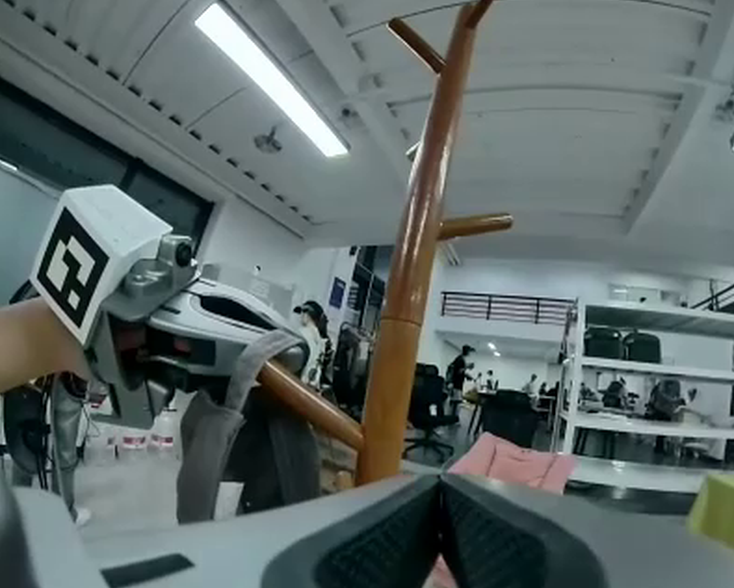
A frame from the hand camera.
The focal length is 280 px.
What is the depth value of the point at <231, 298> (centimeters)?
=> 23.0 centimeters
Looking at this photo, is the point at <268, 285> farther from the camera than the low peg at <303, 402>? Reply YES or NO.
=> YES
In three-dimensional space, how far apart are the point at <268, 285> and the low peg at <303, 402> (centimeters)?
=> 294.6 centimeters
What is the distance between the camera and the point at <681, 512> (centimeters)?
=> 92.7 centimeters
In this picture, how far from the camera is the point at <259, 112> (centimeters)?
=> 208.4 centimeters
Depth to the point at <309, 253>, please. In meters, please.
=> 4.095 meters
